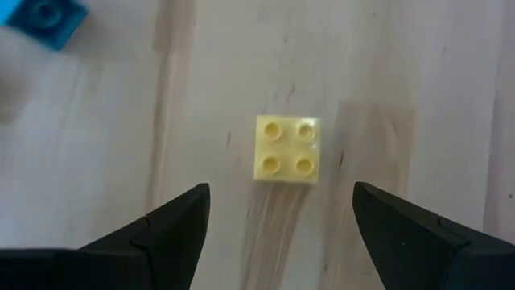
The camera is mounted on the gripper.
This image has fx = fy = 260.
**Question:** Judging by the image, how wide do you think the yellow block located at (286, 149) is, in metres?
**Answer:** 0.031 m

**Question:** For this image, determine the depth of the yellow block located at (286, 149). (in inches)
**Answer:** 5.0 in

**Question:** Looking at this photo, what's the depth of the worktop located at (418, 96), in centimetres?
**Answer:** 14.6 cm

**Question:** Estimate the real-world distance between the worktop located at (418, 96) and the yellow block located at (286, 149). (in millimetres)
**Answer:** 85 mm

